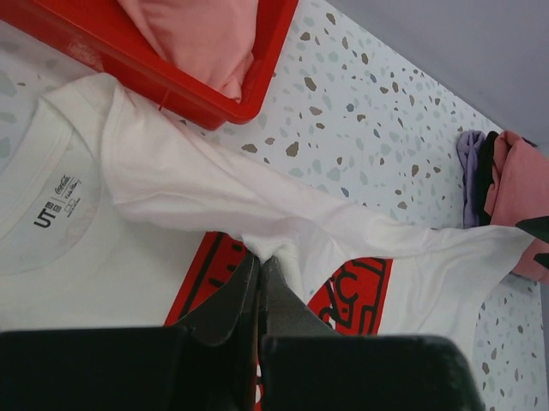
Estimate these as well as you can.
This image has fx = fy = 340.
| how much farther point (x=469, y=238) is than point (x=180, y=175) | 7.3 in |
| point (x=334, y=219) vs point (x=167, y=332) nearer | point (x=167, y=332) |
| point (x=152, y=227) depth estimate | 12.1 in |
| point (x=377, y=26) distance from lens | 21.2 in |
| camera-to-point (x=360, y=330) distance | 16.0 in |
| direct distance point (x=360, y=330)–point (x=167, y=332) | 16.2 in |
